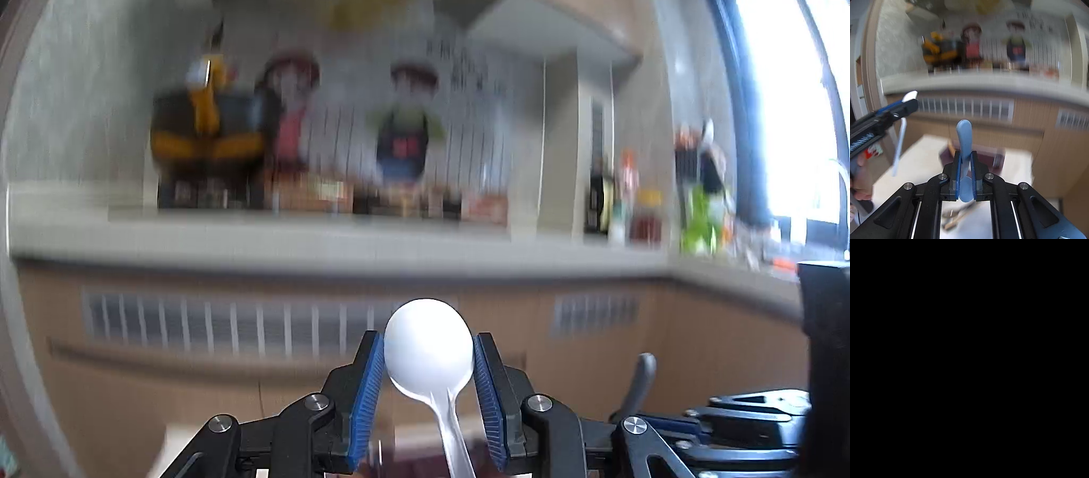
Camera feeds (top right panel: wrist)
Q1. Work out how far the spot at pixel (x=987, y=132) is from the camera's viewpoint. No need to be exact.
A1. 19 in, roughly.

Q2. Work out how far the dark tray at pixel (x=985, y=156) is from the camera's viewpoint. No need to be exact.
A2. 13 in, roughly.

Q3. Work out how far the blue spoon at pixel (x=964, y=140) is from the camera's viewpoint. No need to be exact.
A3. 4 in, roughly.

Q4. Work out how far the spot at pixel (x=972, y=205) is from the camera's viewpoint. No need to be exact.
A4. 10 in, roughly.

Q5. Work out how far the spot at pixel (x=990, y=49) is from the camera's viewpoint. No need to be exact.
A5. 32 in, roughly.

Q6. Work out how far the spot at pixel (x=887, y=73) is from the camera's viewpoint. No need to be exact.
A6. 24 in, roughly.

